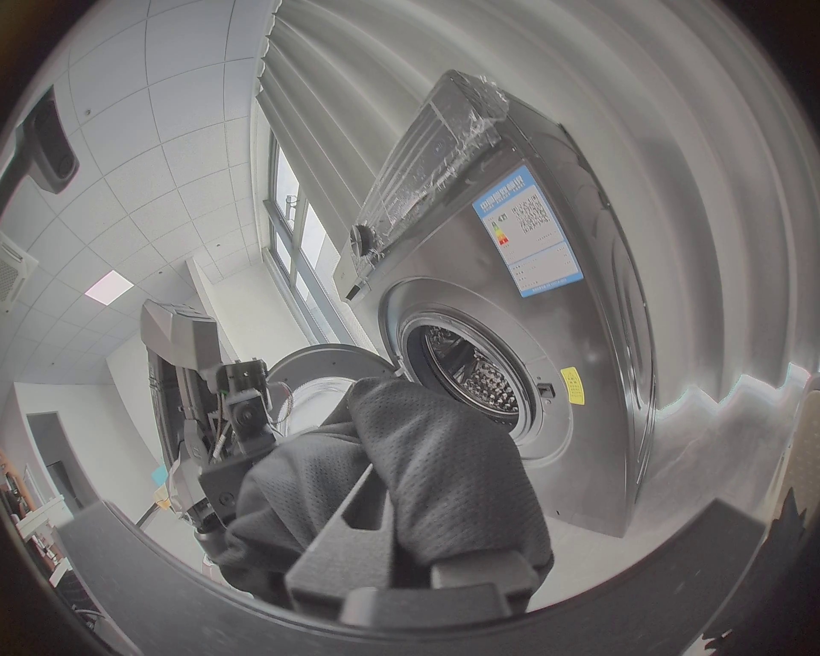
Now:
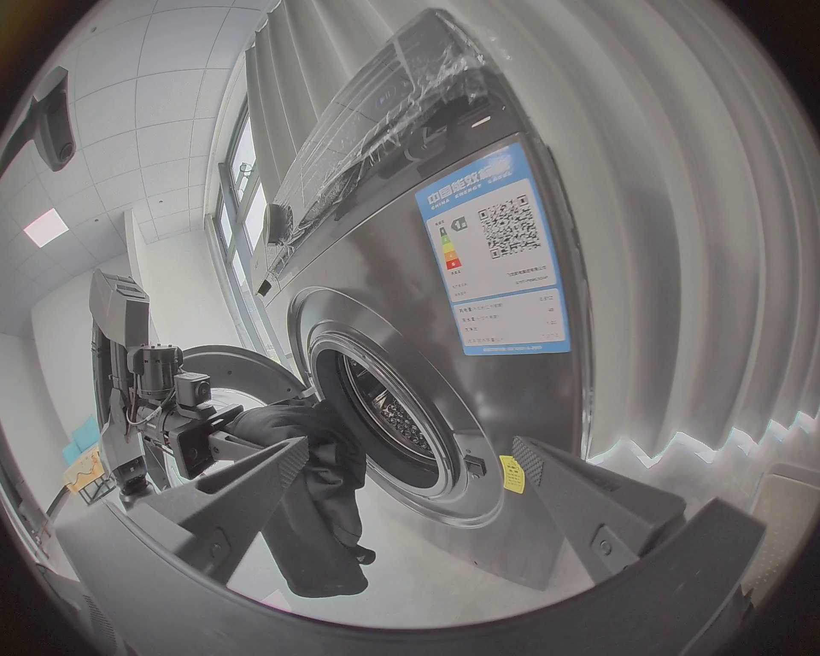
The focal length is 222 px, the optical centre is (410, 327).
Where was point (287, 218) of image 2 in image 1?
[374, 233]
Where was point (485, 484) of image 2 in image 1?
[556, 408]
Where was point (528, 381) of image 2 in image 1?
[565, 304]
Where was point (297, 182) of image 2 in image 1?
[378, 206]
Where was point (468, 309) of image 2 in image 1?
[518, 267]
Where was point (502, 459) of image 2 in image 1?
[564, 373]
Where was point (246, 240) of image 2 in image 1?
[305, 262]
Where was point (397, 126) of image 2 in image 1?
[453, 166]
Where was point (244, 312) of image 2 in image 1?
[314, 327]
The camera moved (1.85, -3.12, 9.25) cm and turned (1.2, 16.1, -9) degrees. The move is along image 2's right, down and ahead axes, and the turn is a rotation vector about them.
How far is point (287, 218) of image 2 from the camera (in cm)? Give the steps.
In image 1: (374, 233)
Lens distortion: too large to triangulate
Estimated depth: about 22.6 cm
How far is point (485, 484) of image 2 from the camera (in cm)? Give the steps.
In image 1: (556, 408)
Lens distortion: too large to triangulate
Estimated depth: about 20.3 cm
